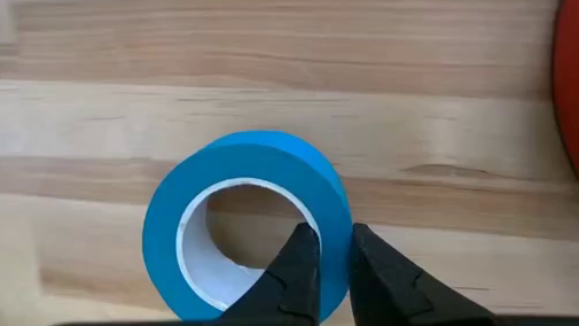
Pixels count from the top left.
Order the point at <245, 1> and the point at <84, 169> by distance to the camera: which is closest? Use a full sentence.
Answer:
Between the point at <84, 169> and the point at <245, 1>, the nearer to the camera turns out to be the point at <245, 1>.
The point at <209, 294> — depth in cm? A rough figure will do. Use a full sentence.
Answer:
Measured from the camera, the point at <209, 294> is 11 centimeters away.
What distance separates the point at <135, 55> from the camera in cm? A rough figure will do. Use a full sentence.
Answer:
Seen from the camera, the point at <135, 55> lies at a depth of 13 centimeters.
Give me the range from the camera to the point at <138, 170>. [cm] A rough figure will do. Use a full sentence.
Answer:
Measured from the camera, the point at <138, 170> is 14 centimeters away.
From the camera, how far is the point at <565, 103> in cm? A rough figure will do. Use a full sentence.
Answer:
The camera sees the point at <565, 103> at a depth of 10 centimeters.
